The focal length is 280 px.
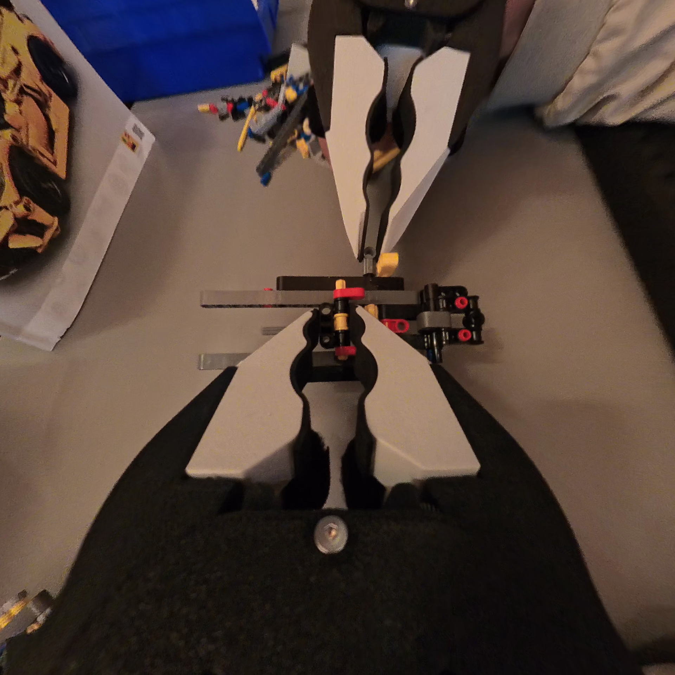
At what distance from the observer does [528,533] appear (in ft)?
0.176

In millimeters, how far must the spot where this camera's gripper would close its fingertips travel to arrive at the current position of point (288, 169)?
213

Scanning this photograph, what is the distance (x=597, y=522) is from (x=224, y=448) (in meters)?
0.193

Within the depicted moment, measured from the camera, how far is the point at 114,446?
0.630 ft

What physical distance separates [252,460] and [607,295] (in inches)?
9.88

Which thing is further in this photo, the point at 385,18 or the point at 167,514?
the point at 385,18

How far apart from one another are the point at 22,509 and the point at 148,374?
10.7 centimetres

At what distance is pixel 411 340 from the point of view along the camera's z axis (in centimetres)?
14.8

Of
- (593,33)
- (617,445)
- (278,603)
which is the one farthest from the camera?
(593,33)

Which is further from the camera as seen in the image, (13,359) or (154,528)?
(13,359)

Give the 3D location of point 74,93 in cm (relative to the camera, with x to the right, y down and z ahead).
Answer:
(-23.8, -22.1, 25.6)

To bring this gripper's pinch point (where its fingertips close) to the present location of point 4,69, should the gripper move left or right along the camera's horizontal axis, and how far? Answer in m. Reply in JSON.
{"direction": "left", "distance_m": 0.244}

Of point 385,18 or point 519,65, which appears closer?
point 385,18

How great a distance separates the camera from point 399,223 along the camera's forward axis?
0.502ft

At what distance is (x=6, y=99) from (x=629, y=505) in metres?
0.477

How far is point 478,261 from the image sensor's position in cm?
21.9

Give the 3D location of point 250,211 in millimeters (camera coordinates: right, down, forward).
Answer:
(-83, -120, 270)

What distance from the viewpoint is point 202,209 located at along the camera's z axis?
278 millimetres

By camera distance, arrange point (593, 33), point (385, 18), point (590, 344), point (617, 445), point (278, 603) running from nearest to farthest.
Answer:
point (278, 603)
point (385, 18)
point (617, 445)
point (590, 344)
point (593, 33)

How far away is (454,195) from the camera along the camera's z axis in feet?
0.815

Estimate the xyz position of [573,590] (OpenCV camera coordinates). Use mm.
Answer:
(39, 42, 47)

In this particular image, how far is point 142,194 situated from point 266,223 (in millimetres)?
152

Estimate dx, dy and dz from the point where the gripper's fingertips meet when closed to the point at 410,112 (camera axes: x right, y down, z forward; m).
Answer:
(0.037, -0.100, -0.009)

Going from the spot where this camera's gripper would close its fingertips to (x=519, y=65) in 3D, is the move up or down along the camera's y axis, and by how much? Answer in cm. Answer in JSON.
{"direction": "up", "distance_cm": 20.1}

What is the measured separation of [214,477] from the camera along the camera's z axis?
0.206 feet

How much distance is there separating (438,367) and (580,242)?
21.0 centimetres

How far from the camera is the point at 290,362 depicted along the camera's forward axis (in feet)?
0.315
